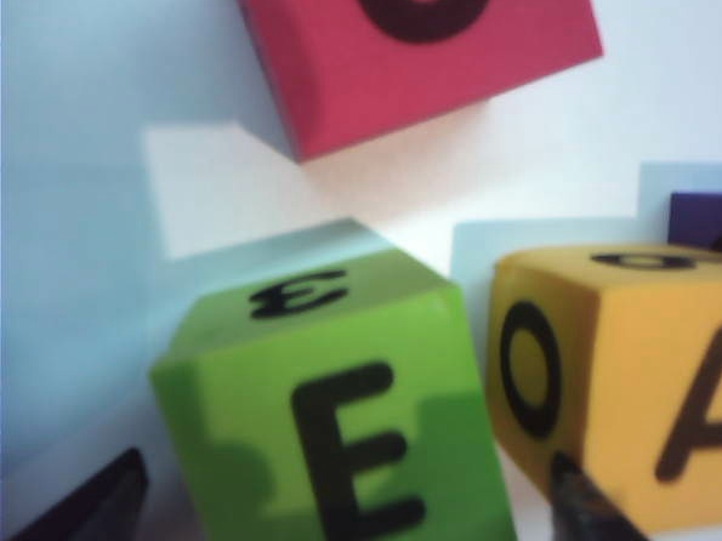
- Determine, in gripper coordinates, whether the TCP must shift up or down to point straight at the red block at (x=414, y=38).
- Up
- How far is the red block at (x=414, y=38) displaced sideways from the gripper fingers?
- 1.1 centimeters right
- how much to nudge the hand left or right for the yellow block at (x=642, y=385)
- 5.3 centimeters right
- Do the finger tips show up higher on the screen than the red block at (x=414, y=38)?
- No
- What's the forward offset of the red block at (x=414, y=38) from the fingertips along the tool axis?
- About 2.2 centimeters
